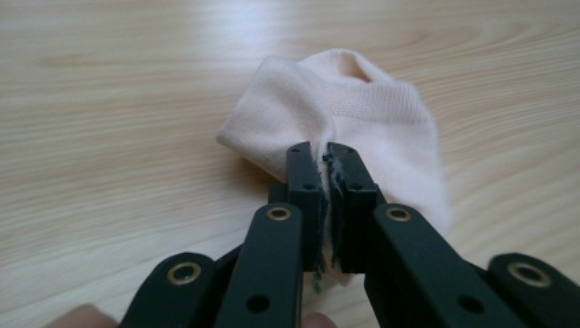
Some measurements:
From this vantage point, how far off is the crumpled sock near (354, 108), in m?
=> around 0.108 metres
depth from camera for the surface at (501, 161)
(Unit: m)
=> around 0.146 metres
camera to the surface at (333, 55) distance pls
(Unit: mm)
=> around 123 millimetres
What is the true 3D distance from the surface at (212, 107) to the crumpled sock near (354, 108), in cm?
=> around 6.4 centimetres
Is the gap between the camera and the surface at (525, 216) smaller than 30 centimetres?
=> yes
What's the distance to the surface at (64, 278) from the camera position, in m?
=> around 0.091 metres
